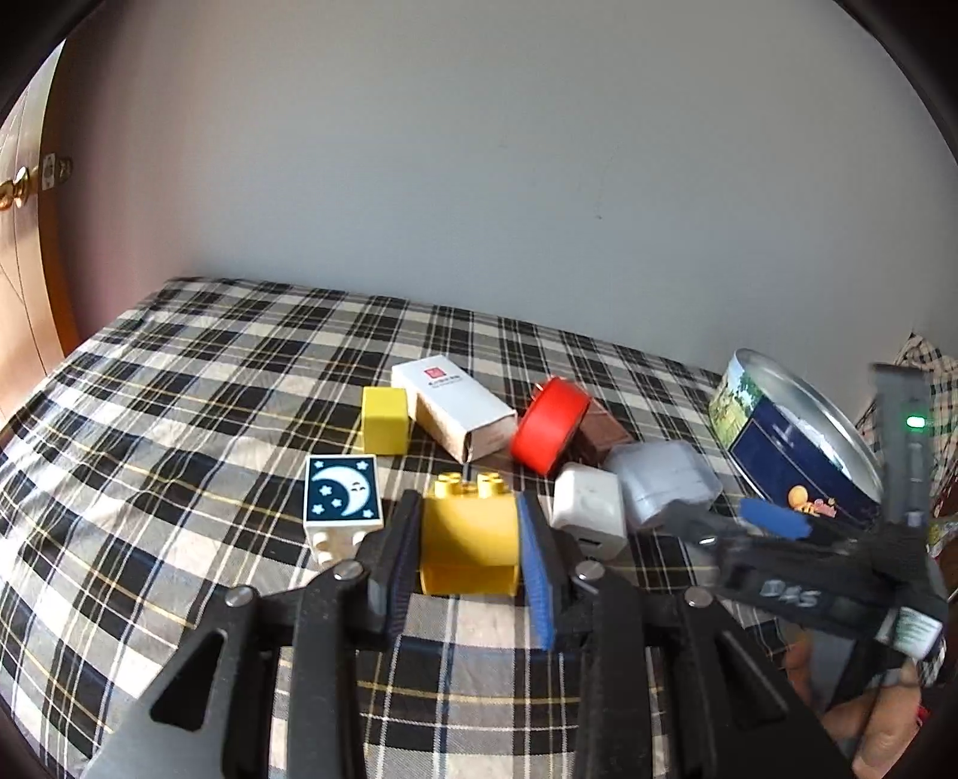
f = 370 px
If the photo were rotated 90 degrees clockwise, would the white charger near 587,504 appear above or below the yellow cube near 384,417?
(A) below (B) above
(A) below
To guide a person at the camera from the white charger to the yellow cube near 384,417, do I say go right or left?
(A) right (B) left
(B) left
